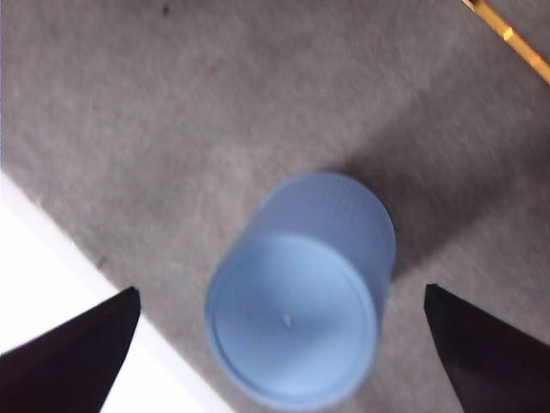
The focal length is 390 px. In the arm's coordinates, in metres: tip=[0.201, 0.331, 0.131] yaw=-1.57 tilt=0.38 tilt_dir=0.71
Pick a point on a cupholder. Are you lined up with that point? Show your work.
Cupholder: at (296, 310)
Going straight down, the gripper lands at: (285, 298)
Gap right in the picture ≈ 0.005 m
Gap up in the picture ≈ -0.001 m
Picture right, in the arm's axes = (cos(yaw), sin(yaw)) = (cos(-1.57), sin(-1.57)) = (0.001, -1.000)
Picture up, in the arm's axes = (-sin(yaw), cos(yaw)) = (1.000, 0.001)
Move = gap right * picture right + gap up * picture up = 0.005 * (0.001, -1.000) + (-0.001) * (1.000, 0.001) = (-0.001, -0.005) m
New position = tip + move = (0.201, 0.331) + (-0.001, -0.005) = (0.200, 0.326) m
Length of the move = sqrt((-0.001)^2 + (-0.005)^2) = 0.005 m
Lined up (within 0.02 m)? 0.005 < 0.02, so yes
